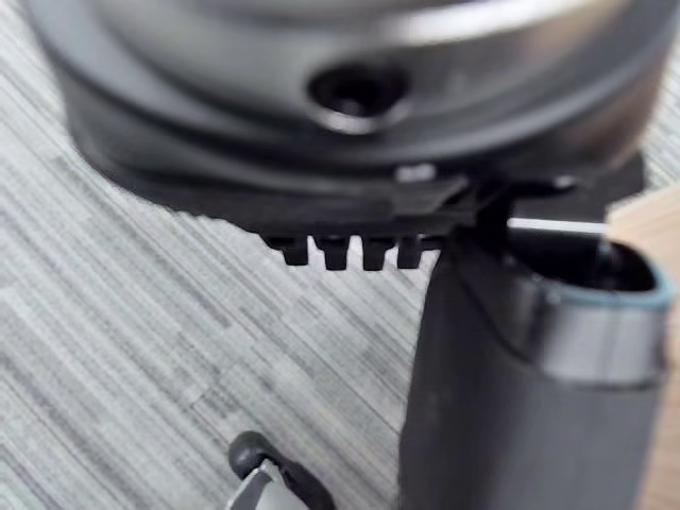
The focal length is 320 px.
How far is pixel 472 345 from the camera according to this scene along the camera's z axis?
0.172 ft

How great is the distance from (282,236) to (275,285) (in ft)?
1.60

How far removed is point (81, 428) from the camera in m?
0.44

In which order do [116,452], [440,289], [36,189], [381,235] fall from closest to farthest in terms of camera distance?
[440,289]
[381,235]
[116,452]
[36,189]

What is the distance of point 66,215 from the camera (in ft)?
1.65

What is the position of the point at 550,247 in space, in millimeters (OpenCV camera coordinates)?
(32, -5, 52)

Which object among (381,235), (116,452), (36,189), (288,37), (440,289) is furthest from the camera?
(36,189)

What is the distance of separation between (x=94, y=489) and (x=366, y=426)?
0.39 meters

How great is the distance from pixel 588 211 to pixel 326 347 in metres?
0.53

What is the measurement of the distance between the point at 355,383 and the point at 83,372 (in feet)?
1.34

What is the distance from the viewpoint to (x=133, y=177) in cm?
4.5

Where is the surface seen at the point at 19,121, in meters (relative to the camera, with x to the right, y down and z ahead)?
(-0.563, -0.262, 0.517)

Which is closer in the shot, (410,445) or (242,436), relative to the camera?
(410,445)

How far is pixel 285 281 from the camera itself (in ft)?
1.85

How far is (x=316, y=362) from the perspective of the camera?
545 mm

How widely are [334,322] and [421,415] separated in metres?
0.51

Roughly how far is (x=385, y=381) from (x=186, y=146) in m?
0.57

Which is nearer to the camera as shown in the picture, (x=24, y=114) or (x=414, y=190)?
(x=414, y=190)

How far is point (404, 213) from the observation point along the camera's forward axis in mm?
60

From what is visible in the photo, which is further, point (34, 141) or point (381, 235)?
point (34, 141)

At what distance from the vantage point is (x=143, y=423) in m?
0.46

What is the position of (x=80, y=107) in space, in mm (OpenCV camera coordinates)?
(-36, -22, 41)

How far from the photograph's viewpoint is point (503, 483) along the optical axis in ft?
0.15
